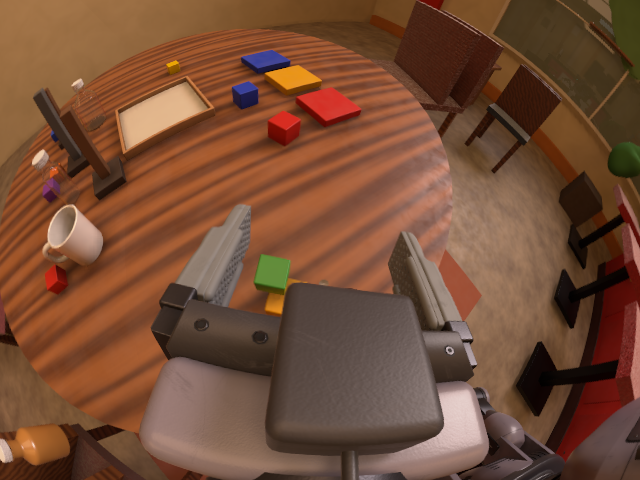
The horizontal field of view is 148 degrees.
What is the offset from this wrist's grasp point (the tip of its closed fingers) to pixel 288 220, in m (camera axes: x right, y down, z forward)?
(-0.049, -0.027, 0.208)

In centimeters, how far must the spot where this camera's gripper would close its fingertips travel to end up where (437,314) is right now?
8.6

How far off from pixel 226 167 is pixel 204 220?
0.107m

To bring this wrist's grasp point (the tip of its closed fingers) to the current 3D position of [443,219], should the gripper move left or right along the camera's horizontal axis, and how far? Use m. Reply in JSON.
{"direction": "right", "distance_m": 0.223}

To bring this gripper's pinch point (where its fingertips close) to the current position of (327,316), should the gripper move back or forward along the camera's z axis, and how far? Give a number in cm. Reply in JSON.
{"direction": "back", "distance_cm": 11.0}

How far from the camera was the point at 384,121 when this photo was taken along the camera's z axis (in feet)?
1.688

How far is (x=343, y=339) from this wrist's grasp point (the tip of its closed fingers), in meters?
0.116

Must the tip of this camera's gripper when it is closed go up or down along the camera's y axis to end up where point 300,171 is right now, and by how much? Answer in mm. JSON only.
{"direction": "up", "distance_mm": 114}

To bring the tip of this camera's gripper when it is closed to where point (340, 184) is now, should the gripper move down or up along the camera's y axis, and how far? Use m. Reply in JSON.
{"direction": "up", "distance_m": 0.091}

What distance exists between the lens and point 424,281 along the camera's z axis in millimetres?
115

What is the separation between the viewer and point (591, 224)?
1.947 meters

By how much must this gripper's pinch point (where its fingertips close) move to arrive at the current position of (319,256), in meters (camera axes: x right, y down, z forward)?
(-0.003, 0.025, 0.191)

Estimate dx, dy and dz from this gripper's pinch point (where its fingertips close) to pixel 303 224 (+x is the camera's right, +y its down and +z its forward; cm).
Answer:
(-2.7, -2.1, 20.9)

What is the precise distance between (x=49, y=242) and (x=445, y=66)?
169.6cm

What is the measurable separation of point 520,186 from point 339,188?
93.07 inches

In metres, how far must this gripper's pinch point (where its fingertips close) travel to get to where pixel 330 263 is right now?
0.192

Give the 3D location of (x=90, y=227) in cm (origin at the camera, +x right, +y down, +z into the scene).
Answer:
(-35.1, -1.9, 26.5)

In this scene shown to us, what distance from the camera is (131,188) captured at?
350 millimetres

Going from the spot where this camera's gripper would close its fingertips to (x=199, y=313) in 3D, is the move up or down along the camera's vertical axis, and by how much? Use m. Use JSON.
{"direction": "down", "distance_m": 0.024}

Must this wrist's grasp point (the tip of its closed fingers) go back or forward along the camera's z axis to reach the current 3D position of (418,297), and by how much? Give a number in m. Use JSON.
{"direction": "back", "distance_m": 0.044}
